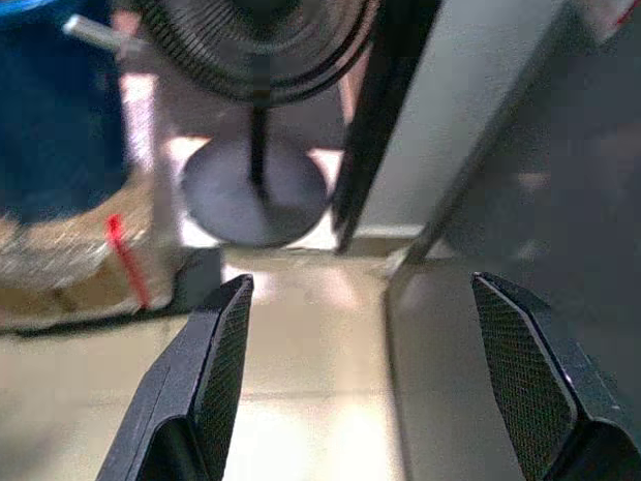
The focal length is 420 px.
Q1. Compare the spot at (142, 144) with the spot at (248, 262): which one is closer to the camera? Return JSON.
A1. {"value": "spot at (142, 144)"}

Q2. Check whether the spot at (176, 247) lies at a greater depth than the spot at (405, 113). Return JSON.
A2. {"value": true}

Q3. 80 cm — is the spot at (408, 56) closer than that to the camera? Return JSON.
A3. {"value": true}

Q4. Work out how far the spot at (248, 262) is from the spot at (176, 247). (Unit: cm) Round it. Return JSON.
A4. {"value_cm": 15}

Q5. distance from camera to the spot at (301, 472), in cm? Round it. Return JSON.
A5. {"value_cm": 71}

